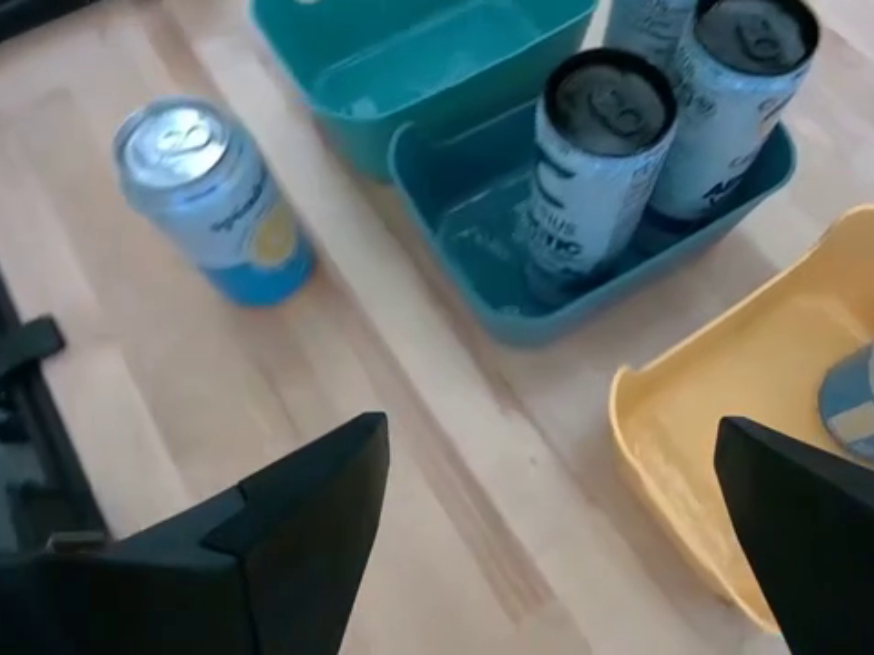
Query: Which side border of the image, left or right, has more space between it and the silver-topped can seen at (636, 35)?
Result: Left
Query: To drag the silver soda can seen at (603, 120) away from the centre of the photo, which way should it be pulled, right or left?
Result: Right
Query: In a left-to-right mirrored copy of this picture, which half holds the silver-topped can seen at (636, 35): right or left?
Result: Left
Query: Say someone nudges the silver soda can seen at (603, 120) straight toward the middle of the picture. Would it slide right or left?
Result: Left
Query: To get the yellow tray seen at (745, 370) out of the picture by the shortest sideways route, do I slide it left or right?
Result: Right
